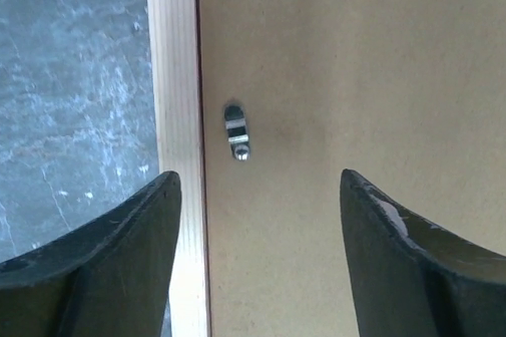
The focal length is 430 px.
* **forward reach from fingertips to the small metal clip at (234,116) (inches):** 1.3
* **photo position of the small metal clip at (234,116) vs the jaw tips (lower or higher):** higher
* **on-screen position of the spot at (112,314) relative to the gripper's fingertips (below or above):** below
